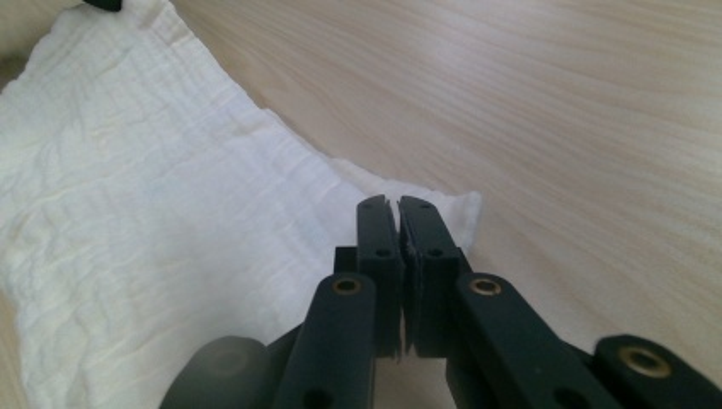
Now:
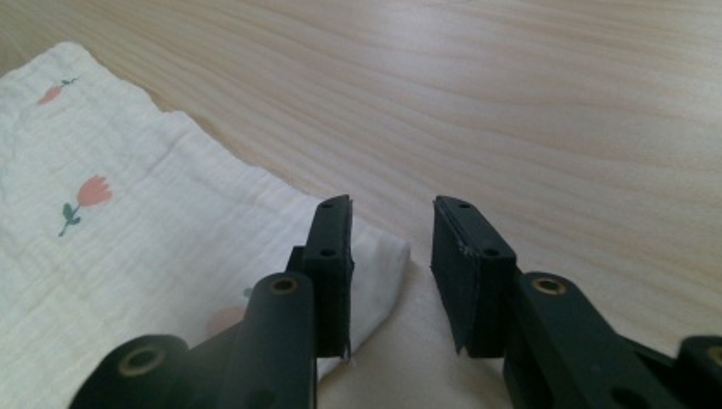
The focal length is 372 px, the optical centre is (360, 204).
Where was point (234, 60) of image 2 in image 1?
[384, 33]
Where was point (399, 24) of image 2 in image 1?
[538, 18]
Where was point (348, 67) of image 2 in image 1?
[495, 48]
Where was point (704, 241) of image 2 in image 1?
out of view
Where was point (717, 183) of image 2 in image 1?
out of view
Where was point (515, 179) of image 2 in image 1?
[659, 148]
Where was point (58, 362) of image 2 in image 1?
[267, 248]
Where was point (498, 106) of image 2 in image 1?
[638, 91]
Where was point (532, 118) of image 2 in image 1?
[670, 103]
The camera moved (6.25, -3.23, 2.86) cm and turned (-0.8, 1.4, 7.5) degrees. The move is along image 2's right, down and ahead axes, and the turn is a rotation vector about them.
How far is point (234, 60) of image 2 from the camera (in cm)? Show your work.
Match in image 1: (384, 33)
Lens distortion: small
Without the rotation = (384, 33) rotated by (0.8, -1.4, -7.5) degrees = (352, 26)
Shift in x = 352 − 234 = 118 px
Pixels from centre = 352 − 360 = -8 px
Depth = (focal length × move right − pixels from centre × move ahead) ÷ shift = (372 × 6.25 − (-8) × 2.86) ÷ 118 = (2325 − (-22.88)) ÷ 118 = 2347.88 ÷ 118 = 19.9 cm
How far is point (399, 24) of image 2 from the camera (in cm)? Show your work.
Match in image 1: (538, 18)
Lens distortion: small
Without the rotation = (538, 18) rotated by (0.8, -1.4, -7.5) degrees = (502, -8)
Shift in x = 502 − 399 = 103 px
Pixels from centre = 502 − 360 = 142 px
Depth = (focal length × move right − pixels from centre × move ahead) ÷ shift = (372 × 6.25 − 142 × 2.86) ÷ 103 = (2325 − 406.12) ÷ 103 = 1918.88 ÷ 103 = 18.6 cm
